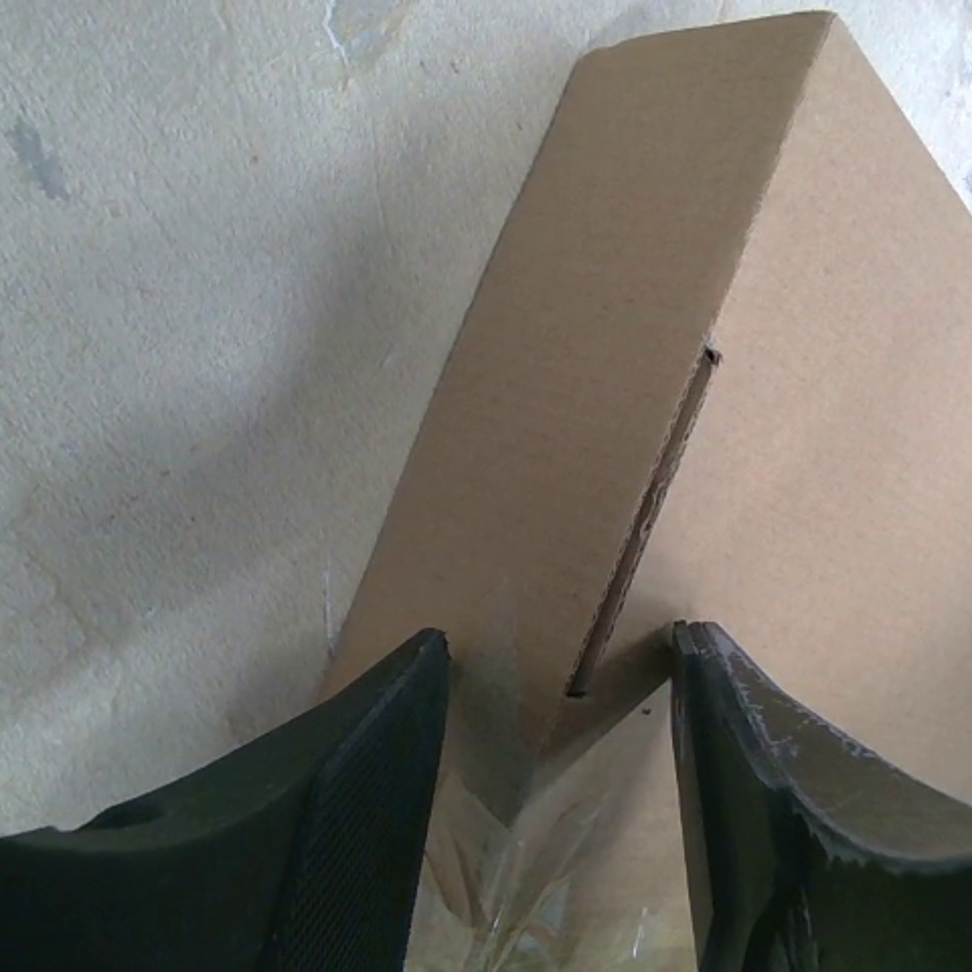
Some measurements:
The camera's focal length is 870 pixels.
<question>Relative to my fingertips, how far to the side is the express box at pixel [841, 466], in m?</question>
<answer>0.053 m right</answer>
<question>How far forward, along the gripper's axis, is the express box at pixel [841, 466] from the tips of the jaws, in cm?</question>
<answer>3.8 cm</answer>
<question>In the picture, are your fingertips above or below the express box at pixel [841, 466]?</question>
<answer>below</answer>
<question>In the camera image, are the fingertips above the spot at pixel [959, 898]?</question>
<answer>yes</answer>
